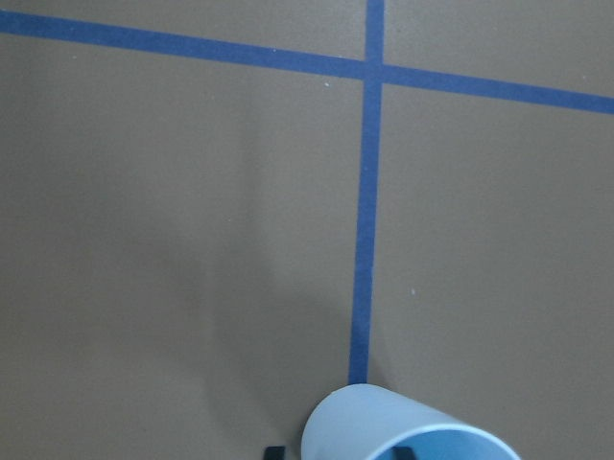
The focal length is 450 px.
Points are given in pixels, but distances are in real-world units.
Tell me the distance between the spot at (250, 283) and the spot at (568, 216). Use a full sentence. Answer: A string stretched from the spot at (250, 283) to the spot at (568, 216) would measure 18.2 centimetres.
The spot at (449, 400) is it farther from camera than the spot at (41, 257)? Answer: Yes.
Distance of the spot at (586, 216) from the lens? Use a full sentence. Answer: In camera coordinates, the spot at (586, 216) has a depth of 25.5 centimetres.
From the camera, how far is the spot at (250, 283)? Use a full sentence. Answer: The z-distance from the camera to the spot at (250, 283) is 21.3 centimetres.
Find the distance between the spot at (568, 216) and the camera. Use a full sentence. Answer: Looking through the camera, the spot at (568, 216) is about 25.2 centimetres away.
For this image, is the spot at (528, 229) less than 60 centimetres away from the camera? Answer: Yes.
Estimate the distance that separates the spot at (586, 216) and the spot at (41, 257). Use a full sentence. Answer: The distance of the spot at (586, 216) from the spot at (41, 257) is about 28.4 centimetres.
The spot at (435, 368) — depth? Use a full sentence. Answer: In this image, the depth of the spot at (435, 368) is roughly 23.3 centimetres.
